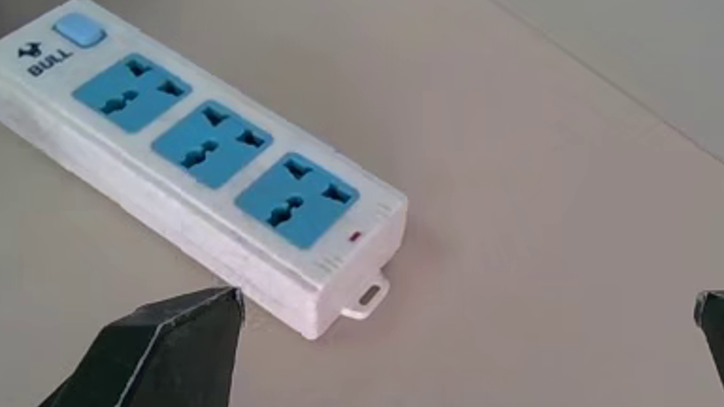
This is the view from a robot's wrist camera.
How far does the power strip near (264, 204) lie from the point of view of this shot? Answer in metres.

0.262 metres.

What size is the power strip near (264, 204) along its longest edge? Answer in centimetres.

17.8 centimetres.

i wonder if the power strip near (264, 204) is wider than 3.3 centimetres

Yes.

